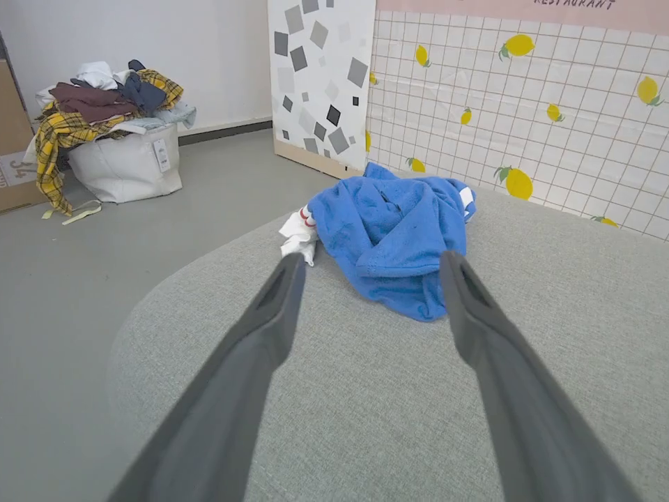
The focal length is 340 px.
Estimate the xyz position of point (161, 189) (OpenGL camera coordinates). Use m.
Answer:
(-0.642, 0.230, -1.294)

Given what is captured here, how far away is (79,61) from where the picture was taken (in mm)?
1366

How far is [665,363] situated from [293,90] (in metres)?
1.458

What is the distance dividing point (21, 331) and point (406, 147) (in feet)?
3.828

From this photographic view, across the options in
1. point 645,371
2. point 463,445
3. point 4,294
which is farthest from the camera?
point 4,294

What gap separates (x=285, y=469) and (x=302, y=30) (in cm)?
142.0

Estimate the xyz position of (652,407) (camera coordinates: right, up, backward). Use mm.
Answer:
(215, -107, -209)

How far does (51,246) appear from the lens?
1072 millimetres

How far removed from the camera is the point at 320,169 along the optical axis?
4.957 ft

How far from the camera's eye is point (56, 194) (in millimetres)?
1164

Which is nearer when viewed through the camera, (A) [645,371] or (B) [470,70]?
(A) [645,371]

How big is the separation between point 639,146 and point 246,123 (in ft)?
5.954

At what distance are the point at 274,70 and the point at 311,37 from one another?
25.7 centimetres

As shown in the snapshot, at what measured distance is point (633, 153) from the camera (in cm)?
73.9

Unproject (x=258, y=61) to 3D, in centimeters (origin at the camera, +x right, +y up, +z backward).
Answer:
(-41.6, 103.8, -183.5)

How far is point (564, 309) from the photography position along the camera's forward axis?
28.4 cm

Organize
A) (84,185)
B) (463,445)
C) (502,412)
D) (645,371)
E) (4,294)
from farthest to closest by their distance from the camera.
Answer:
(84,185) > (4,294) > (645,371) > (463,445) > (502,412)

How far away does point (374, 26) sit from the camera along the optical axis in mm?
1048

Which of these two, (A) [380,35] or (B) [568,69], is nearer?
(B) [568,69]

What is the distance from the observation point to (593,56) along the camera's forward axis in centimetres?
71.7

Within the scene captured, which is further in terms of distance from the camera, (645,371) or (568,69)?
(568,69)

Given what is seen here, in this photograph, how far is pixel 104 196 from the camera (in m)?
1.265

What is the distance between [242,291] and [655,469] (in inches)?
12.93
